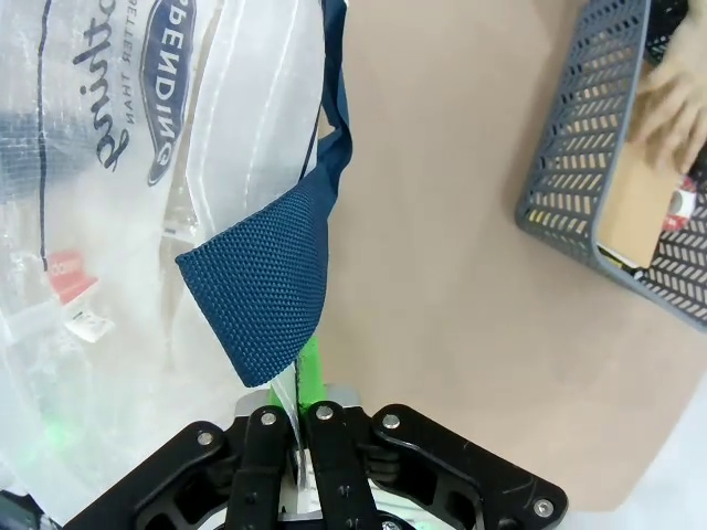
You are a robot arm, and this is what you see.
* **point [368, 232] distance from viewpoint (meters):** 0.361
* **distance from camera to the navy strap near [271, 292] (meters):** 0.094
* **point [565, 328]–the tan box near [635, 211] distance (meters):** 0.149
